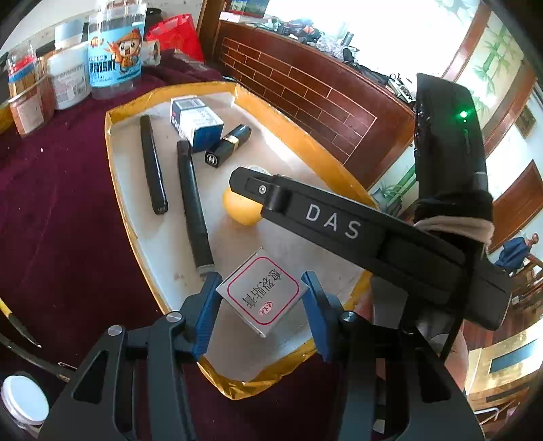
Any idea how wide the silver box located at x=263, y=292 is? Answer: The silver box located at x=263, y=292 measures 3.2 cm across.
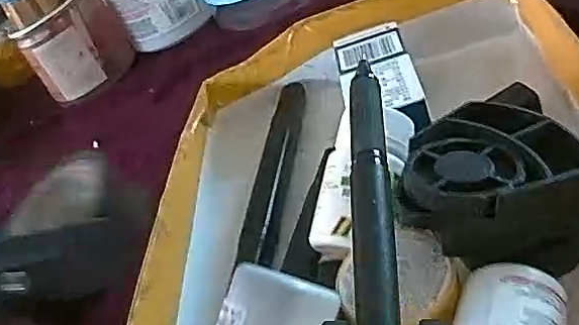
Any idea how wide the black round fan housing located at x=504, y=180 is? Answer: The black round fan housing located at x=504, y=180 measures 7.2 cm across.
